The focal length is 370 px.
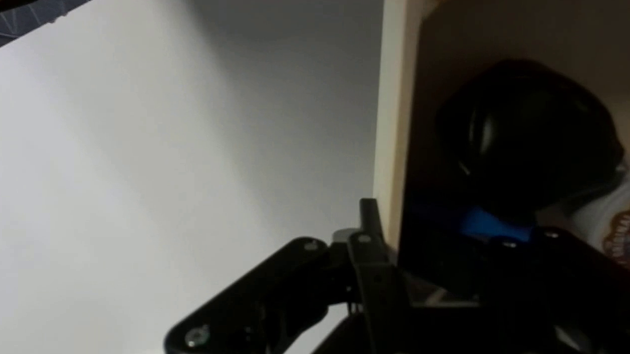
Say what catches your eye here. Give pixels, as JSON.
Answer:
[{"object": "box", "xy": [393, 121]}]

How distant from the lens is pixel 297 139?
0.260 metres

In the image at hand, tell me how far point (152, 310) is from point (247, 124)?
0.624ft

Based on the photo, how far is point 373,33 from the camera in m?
0.233

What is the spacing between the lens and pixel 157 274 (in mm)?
308

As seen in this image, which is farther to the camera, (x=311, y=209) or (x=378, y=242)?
(x=311, y=209)

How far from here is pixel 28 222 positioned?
0.979ft

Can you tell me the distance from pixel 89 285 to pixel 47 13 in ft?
0.705

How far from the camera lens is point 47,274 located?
0.316 meters

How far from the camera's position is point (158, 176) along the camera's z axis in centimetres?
27.7

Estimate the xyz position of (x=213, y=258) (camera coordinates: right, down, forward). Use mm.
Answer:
(-82, 66, 298)

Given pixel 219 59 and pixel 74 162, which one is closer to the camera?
pixel 219 59

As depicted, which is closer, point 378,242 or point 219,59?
point 378,242

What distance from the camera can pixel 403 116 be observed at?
0.373 ft

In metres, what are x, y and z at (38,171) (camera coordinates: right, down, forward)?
(-0.211, -0.004, 0.282)

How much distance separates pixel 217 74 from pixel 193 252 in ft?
0.467

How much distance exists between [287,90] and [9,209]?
9.66 inches

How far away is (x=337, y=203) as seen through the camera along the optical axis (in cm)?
27.4
